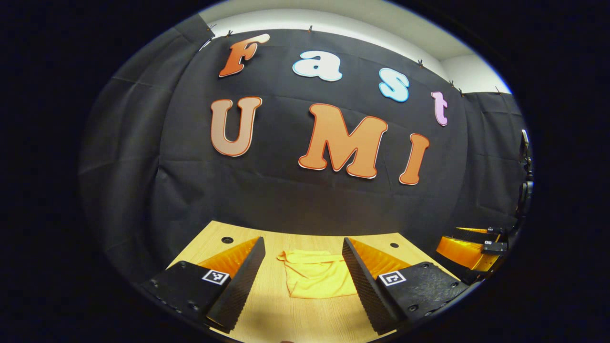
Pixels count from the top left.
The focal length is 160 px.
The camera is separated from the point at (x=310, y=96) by 56.5 cm.
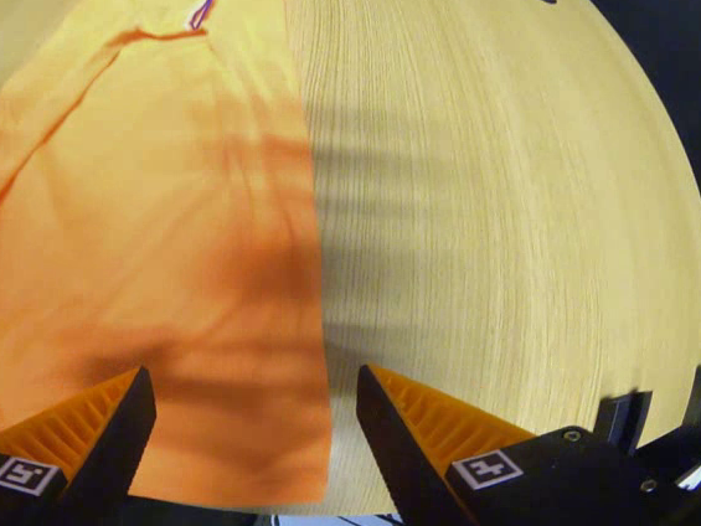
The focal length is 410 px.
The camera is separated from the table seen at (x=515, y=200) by 25.6 cm.
